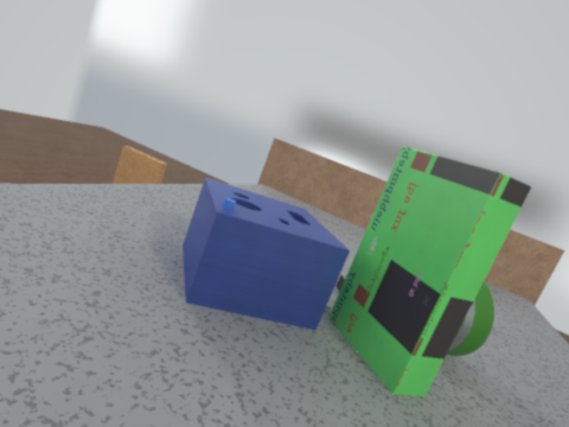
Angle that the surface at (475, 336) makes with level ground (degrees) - 86 degrees
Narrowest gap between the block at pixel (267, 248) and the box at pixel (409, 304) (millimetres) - 23 millimetres
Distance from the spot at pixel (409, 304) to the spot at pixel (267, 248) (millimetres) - 111 millimetres
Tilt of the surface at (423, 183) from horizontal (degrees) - 90 degrees
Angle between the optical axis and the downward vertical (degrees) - 79 degrees
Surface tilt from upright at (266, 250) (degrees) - 0 degrees
